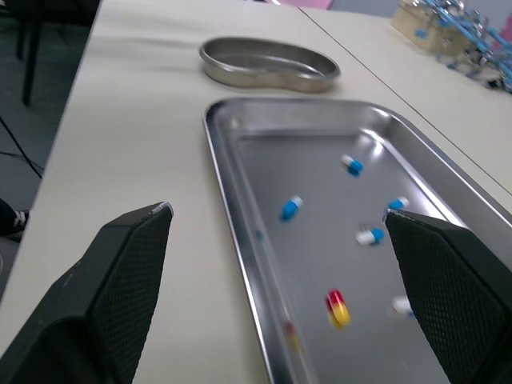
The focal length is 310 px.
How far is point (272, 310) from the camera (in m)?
0.149
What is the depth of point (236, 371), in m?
0.149
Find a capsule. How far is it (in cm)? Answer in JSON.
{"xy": [337, 308], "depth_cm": 17.6}
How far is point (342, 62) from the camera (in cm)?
48.4
